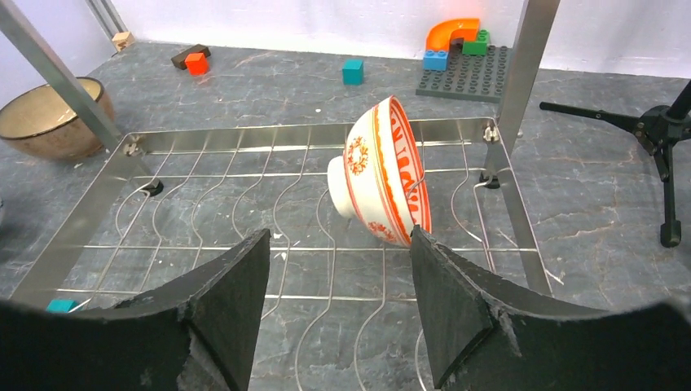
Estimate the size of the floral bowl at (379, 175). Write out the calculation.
Real span ≈ 8.9 cm
Edges: (358, 119), (395, 244)
Span in pixels = √((395 - 358)² + (244 - 119)²) = 130 px
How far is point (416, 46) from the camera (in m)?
0.550
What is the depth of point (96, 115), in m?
0.326
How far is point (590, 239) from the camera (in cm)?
31.0
